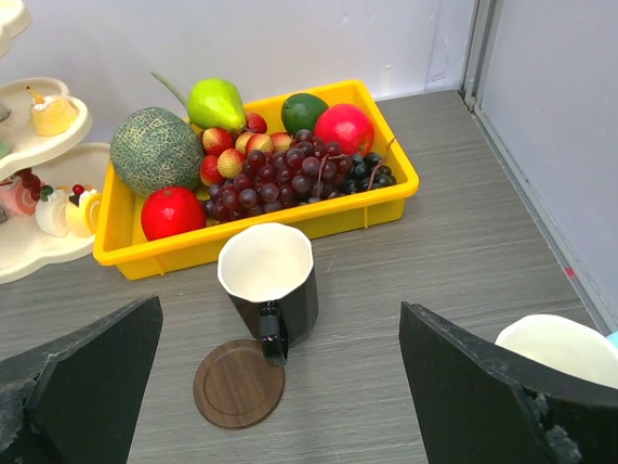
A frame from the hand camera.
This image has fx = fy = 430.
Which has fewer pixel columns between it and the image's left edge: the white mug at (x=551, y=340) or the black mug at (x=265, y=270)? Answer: The black mug
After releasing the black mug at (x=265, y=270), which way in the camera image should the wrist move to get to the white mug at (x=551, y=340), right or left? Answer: Right
